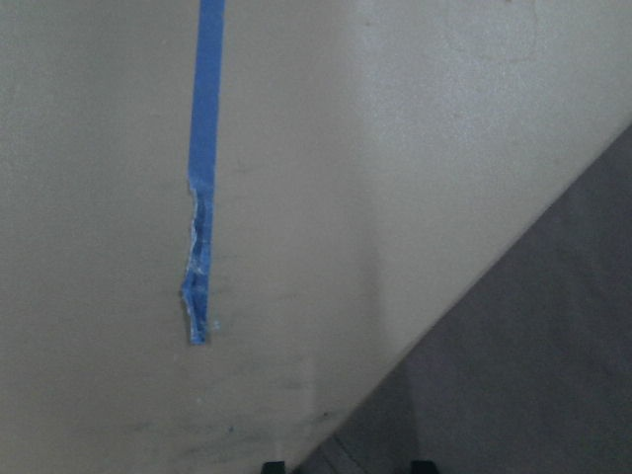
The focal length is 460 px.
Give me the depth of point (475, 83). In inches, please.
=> about 7.2in
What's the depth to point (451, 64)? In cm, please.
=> about 18.4cm
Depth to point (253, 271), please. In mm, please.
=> about 166mm
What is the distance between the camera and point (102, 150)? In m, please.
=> about 0.171m
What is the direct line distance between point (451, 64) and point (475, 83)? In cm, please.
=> about 1.2cm
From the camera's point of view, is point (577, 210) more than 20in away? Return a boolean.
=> false
